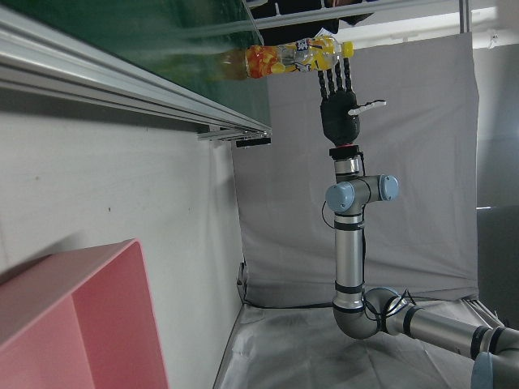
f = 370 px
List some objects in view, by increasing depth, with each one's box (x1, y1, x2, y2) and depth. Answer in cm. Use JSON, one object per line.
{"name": "pink box", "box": [0, 240, 169, 389], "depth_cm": 47.5}
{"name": "yellow capped drink bottle", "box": [245, 36, 354, 79], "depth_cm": 89.1}

